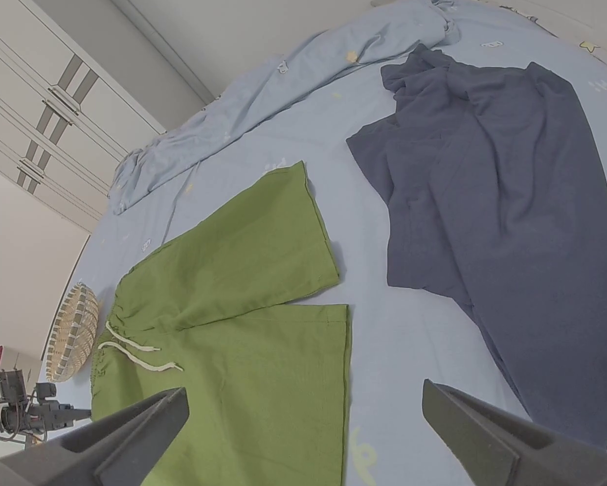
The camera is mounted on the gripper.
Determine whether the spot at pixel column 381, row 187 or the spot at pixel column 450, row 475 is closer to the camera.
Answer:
The spot at pixel column 450, row 475.
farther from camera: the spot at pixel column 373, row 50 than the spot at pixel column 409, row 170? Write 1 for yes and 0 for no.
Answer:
1
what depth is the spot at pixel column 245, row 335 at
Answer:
Around 11.3 in.
